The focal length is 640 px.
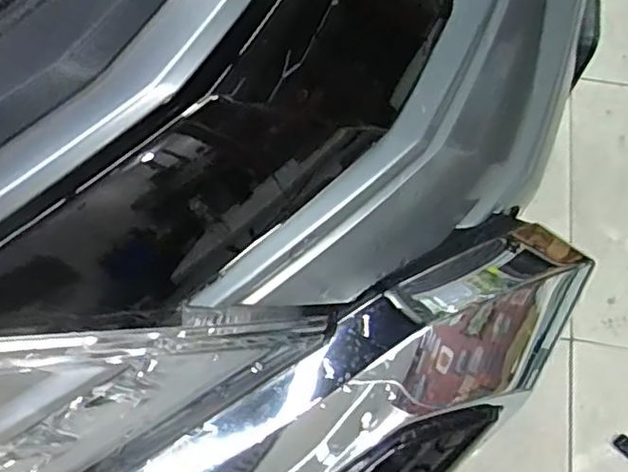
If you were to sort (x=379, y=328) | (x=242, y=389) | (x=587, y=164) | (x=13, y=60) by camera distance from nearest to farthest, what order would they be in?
(x=13, y=60)
(x=242, y=389)
(x=379, y=328)
(x=587, y=164)

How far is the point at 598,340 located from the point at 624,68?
625 millimetres

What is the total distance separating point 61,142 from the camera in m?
0.158

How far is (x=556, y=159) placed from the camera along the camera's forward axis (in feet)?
4.285

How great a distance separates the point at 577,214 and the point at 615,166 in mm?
126

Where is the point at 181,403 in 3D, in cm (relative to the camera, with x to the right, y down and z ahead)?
(-4.6, 5.8, 21.9)

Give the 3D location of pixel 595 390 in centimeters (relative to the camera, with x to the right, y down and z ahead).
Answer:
(51.5, 28.3, 117.5)

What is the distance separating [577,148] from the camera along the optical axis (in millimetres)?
1411

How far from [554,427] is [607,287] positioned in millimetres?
314

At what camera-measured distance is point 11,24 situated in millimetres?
158

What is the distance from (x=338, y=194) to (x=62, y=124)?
0.323 feet

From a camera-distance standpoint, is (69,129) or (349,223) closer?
(69,129)

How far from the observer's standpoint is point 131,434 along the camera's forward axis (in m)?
0.212

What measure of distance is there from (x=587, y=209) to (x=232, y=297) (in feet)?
4.340

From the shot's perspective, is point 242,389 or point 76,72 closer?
point 76,72

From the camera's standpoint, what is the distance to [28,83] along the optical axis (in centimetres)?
15.7

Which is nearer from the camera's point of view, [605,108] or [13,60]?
[13,60]

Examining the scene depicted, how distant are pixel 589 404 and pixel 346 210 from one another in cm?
110.9

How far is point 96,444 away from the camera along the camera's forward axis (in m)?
0.204

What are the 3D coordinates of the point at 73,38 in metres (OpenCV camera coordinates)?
(-0.062, -0.051, 0.164)

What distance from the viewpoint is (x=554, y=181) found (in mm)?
1312

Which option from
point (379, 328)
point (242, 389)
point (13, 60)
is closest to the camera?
point (13, 60)

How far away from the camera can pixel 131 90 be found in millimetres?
166
